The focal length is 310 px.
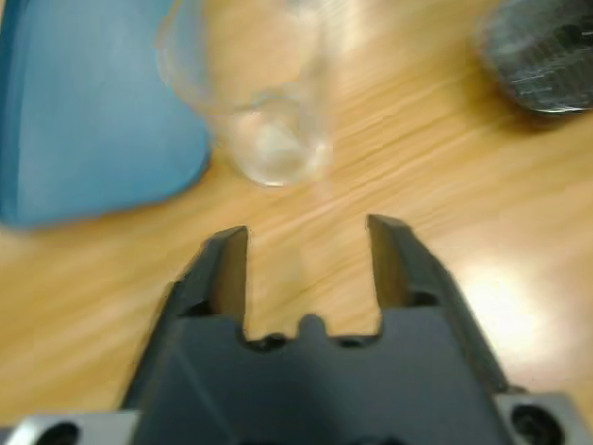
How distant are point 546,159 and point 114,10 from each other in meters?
0.326

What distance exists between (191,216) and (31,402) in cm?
15.9

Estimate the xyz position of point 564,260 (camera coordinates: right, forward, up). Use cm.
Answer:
(15.0, 16.5, -2.1)

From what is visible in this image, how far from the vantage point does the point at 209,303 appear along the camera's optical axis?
0.249 ft

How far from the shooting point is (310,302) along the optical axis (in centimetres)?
18.0

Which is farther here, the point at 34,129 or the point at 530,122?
the point at 34,129

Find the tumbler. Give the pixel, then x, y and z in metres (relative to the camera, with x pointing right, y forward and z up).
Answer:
(250,96), at (-0.031, 0.221, 0.085)

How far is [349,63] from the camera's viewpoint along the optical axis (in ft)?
0.708

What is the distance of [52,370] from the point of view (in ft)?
0.636

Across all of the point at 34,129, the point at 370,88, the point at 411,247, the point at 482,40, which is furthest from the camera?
the point at 34,129

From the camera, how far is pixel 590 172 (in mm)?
175

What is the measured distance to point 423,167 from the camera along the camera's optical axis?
19.1 cm

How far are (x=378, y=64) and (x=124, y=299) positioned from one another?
0.742ft

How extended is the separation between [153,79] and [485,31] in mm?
217

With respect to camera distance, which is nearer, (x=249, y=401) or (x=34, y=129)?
(x=249, y=401)

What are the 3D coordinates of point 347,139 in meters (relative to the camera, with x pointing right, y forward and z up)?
(0.033, 0.203, 0.053)

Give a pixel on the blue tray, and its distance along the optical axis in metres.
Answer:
(77, 96), 0.243 metres

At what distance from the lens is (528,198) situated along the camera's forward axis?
177 millimetres

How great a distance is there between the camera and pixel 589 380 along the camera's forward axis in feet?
0.483
